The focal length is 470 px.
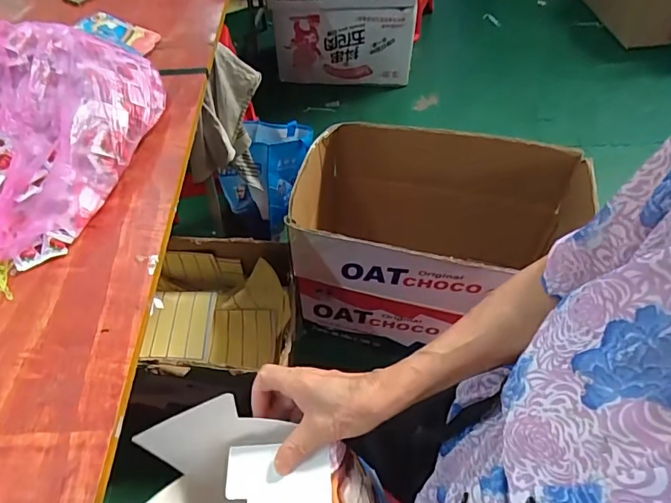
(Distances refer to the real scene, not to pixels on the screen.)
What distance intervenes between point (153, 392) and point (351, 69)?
146.2 cm

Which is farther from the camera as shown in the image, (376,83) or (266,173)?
(376,83)

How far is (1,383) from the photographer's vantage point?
412mm

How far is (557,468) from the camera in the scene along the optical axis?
0.269 m

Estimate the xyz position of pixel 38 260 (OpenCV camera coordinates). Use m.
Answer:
(-0.328, 0.009, 0.497)

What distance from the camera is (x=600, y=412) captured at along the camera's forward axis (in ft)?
0.791

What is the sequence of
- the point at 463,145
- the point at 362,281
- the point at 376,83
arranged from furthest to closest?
1. the point at 376,83
2. the point at 463,145
3. the point at 362,281

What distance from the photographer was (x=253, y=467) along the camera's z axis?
0.378m

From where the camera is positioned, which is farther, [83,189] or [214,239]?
[214,239]

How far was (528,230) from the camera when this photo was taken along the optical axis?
128.0 cm

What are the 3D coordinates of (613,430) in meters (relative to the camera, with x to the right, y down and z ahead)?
(0.133, 0.087, 0.234)

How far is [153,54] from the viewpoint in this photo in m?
0.777

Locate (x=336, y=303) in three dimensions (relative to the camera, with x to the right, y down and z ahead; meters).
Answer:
(0.002, 0.117, 1.060)

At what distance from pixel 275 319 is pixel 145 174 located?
0.518 meters

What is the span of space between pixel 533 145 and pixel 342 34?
1.040 metres

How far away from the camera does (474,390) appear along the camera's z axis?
450mm

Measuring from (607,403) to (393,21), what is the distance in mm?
1798

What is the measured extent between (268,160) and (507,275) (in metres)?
0.592

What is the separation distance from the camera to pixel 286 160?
1124 millimetres

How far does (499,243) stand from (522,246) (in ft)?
0.198

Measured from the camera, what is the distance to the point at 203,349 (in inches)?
42.51

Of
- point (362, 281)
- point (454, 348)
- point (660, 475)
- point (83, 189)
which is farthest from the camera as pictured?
point (362, 281)

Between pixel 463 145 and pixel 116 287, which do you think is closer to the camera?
pixel 116 287
